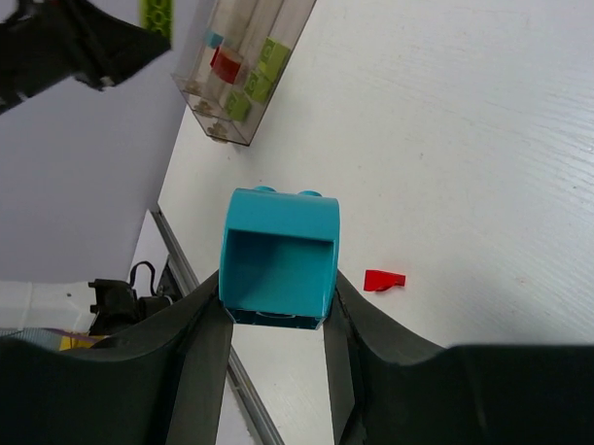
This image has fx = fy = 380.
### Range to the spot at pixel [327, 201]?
4.4 inches

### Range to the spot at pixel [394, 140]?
13.9 inches

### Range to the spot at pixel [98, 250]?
34.7 inches

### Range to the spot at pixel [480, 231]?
11.0 inches

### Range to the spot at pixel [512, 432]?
1.1 inches

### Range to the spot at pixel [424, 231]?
12.4 inches

